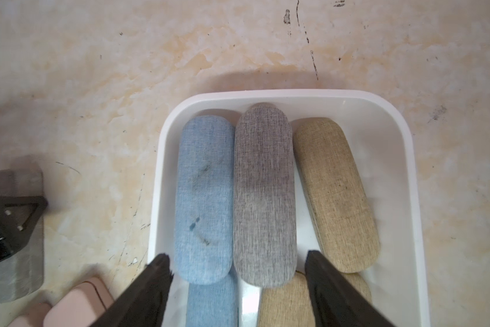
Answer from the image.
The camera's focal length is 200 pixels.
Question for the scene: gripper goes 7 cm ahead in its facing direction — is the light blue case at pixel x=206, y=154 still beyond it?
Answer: Yes
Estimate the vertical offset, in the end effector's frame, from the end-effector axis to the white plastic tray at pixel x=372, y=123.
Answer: For the arm to point straight at the white plastic tray at pixel x=372, y=123, its up/down shift in the gripper frame is 2.5 cm up.
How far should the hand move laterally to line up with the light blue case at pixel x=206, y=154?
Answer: Relative to the jaws, the side-to-side position of the light blue case at pixel x=206, y=154 is 3.2 cm left.
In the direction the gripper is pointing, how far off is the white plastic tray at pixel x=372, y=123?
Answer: The approach-axis offset between the TCP and the white plastic tray at pixel x=372, y=123 is 14.4 cm.
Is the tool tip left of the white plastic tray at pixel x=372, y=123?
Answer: Yes
